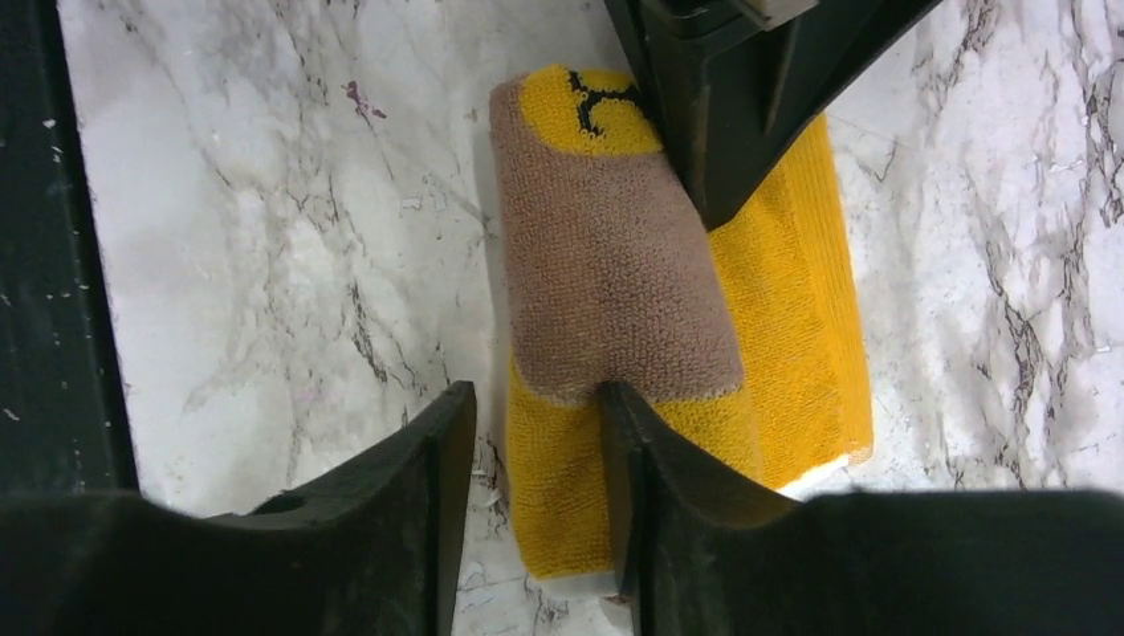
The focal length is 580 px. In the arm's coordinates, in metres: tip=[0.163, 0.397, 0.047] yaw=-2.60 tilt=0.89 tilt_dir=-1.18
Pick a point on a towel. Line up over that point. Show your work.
Towel: pixel (696, 314)
Going straight down, the gripper lands at: (540, 392)
Gap right in the image ≈ 0.040 m
Gap up in the image ≈ 0.019 m
Image right, in the arm's axes = (cos(yaw), sin(yaw)) = (cos(-2.60), sin(-2.60)) = (-0.857, -0.516)
Image up, in the arm's axes = (-sin(yaw), cos(yaw)) = (0.516, -0.857)
Move = gap right * image right + gap up * image up = 0.040 * (-0.857, -0.516) + 0.019 * (0.516, -0.857) = (-0.024, -0.037) m
Target = tip + move = (0.163, 0.397) + (-0.024, -0.037) = (0.139, 0.360) m
Distance to move = sqrt((-0.024)^2 + (-0.037)^2) = 0.044 m
Lined up before moving (within 0.02 m)? 0.044 >= 0.02, so no
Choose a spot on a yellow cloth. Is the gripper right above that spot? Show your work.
Yellow cloth: pixel (778, 427)
Going straight down, the gripper lands at: (540, 392)
Gap right in the image ≈ 0.081 m
Gap up in the image ≈ -0.017 m
Image right, in the arm's axes = (cos(yaw), sin(yaw)) = (cos(-2.60), sin(-2.60)) = (-0.857, -0.516)
Image up, in the arm's axes = (-sin(yaw), cos(yaw)) = (0.516, -0.857)
Move = gap right * image right + gap up * image up = 0.081 * (-0.857, -0.516) + (-0.017) * (0.516, -0.857) = (-0.078, -0.027) m
Target = tip + move = (0.163, 0.397) + (-0.078, -0.027) = (0.085, 0.370) m
Distance to move = sqrt((-0.078)^2 + (-0.027)^2) = 0.083 m
Lined up (within 0.02 m)? 0.083 >= 0.02, so no
